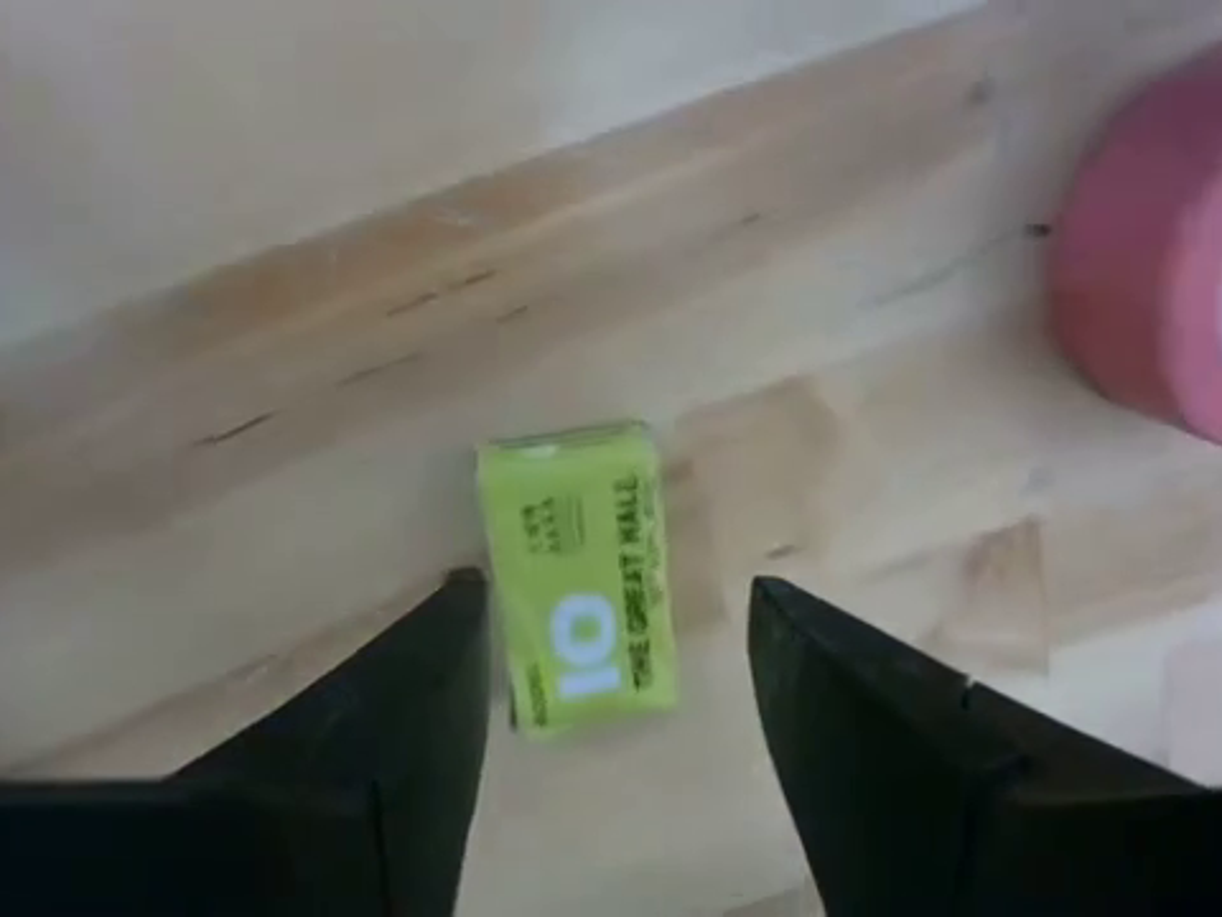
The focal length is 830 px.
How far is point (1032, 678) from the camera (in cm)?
18.3
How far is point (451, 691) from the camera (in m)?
0.08
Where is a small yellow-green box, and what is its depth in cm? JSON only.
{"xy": [566, 482], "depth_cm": 13.2}
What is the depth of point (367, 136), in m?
0.12
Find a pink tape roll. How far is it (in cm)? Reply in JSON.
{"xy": [1210, 156], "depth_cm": 11.8}
